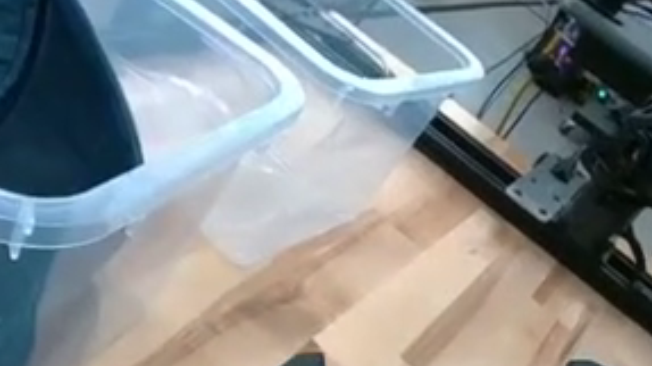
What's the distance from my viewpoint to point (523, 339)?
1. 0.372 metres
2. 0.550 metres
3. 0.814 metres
2
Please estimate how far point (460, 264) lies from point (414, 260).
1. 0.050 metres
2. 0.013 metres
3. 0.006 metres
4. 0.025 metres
1
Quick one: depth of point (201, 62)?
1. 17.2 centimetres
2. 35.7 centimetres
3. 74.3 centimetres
2
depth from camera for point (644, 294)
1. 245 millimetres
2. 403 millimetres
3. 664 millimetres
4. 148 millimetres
3
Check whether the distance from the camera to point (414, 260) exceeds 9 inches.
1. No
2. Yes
2
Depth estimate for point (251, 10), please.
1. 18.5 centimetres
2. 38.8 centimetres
2
